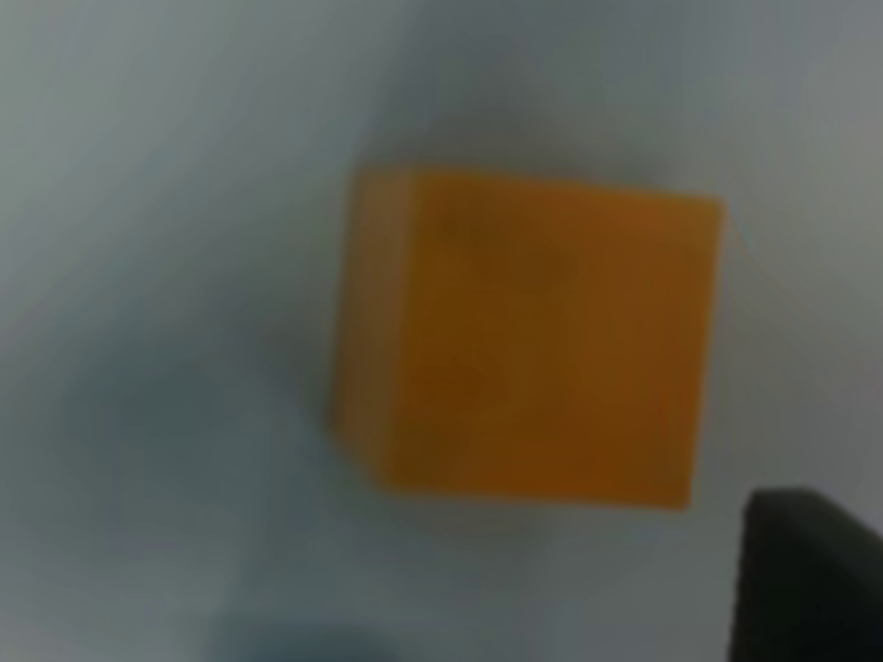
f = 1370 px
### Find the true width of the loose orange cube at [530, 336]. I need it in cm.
5.0

